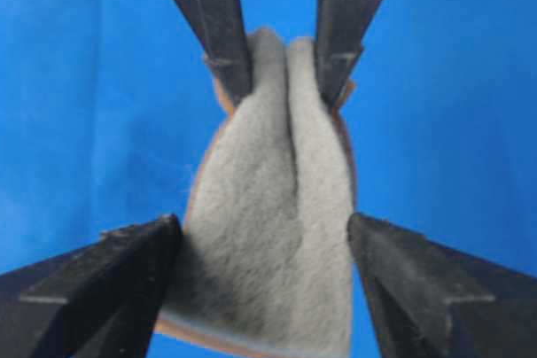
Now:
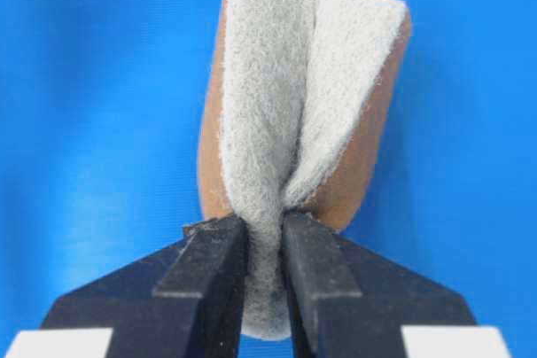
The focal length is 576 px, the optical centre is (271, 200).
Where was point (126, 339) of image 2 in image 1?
on the gripper
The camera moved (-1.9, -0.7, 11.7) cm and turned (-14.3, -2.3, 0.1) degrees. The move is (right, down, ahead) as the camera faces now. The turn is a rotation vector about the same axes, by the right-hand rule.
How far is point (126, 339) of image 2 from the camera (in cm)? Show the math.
Same point in image 1: it moves with the camera, so can't triangulate
Depth ≈ 7.4 cm
